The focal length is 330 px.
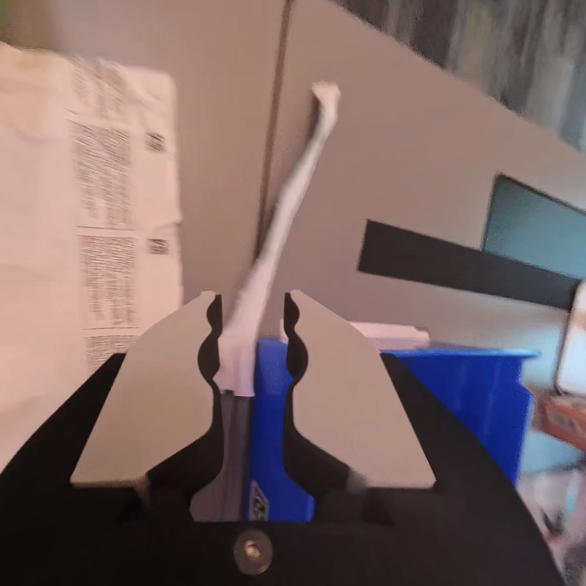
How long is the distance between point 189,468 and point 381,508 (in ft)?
0.123

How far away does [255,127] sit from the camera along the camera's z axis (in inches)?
9.98

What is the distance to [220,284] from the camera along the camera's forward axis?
244 mm

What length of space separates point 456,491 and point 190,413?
0.055 meters

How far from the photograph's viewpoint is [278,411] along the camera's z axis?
22.8 centimetres

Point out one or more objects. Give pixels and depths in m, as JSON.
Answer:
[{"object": "torn paper strip", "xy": [279, 238], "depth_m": 0.267}, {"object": "blue bin", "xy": [457, 393], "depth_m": 0.330}]

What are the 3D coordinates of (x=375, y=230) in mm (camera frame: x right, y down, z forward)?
(72, -56, 327)

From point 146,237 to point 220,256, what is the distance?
0.179 ft

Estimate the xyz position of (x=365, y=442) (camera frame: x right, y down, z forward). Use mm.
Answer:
(14, 32, 70)

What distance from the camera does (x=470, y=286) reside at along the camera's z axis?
40.5cm

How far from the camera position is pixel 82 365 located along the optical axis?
19.3 cm

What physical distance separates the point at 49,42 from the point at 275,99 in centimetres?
14.6

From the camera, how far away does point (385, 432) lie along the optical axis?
0.073m

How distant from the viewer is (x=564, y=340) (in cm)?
51.4

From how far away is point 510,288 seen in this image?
1.456ft
